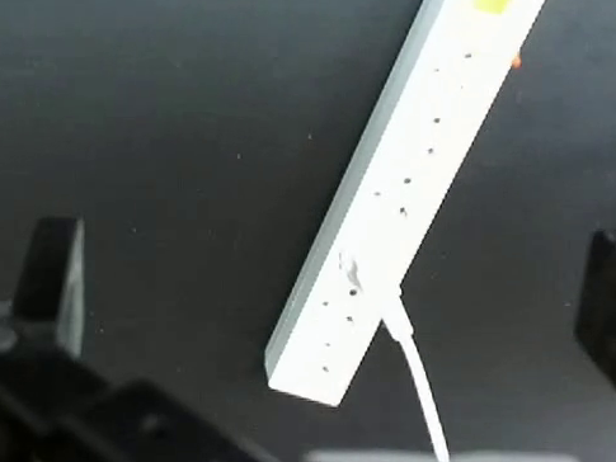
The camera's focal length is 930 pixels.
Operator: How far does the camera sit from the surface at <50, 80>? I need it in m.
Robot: about 0.547 metres
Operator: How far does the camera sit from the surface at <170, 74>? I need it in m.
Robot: about 0.553 metres
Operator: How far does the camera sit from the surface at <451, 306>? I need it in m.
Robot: about 0.662 metres
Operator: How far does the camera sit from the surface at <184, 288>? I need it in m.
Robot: about 0.630 metres
